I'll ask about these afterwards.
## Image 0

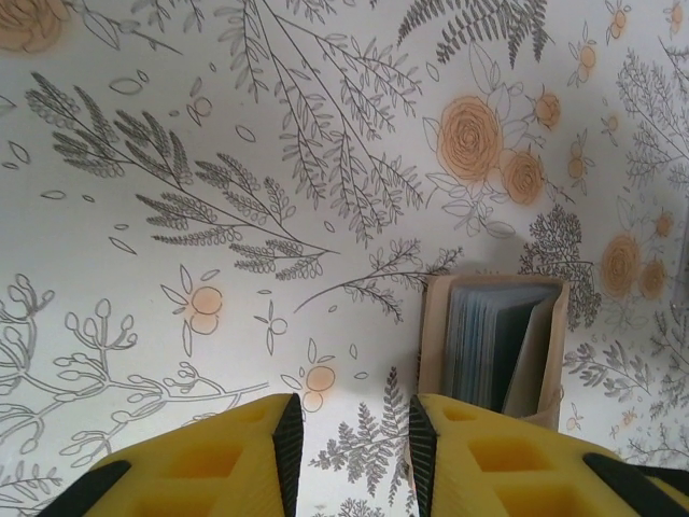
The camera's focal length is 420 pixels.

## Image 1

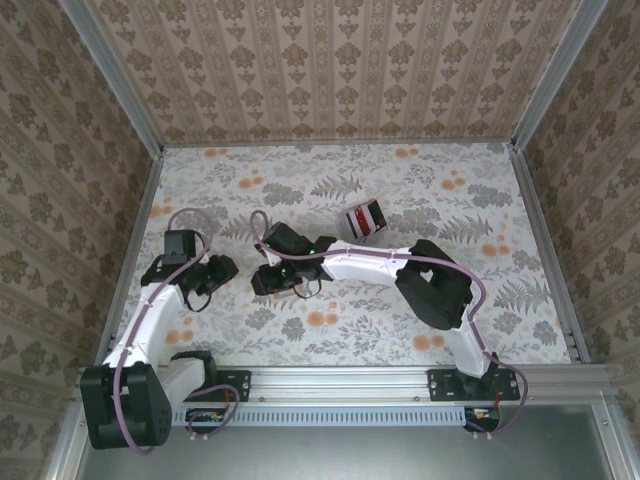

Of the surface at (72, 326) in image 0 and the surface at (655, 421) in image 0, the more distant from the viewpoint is the surface at (655, 421) in image 0.
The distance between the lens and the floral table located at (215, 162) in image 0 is 15 centimeters.
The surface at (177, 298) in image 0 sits 15 centimeters from the camera.
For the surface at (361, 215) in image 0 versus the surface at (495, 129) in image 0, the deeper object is the surface at (495, 129) in image 0.
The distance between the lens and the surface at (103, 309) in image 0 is 14 centimeters.
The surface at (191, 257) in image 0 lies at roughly 15 centimeters from the camera.
